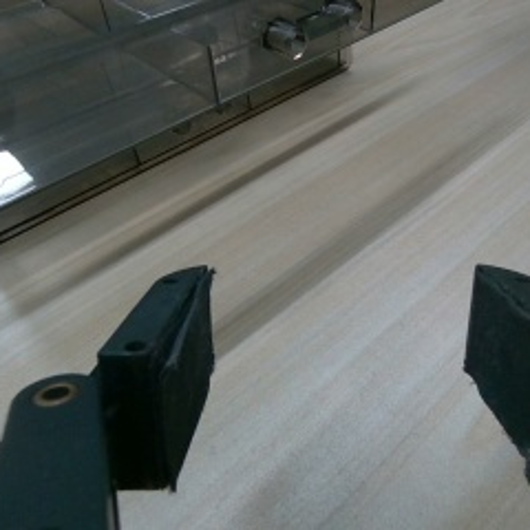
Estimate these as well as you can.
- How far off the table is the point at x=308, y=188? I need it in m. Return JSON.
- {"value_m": 0.000}
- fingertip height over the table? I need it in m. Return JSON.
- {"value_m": 0.049}
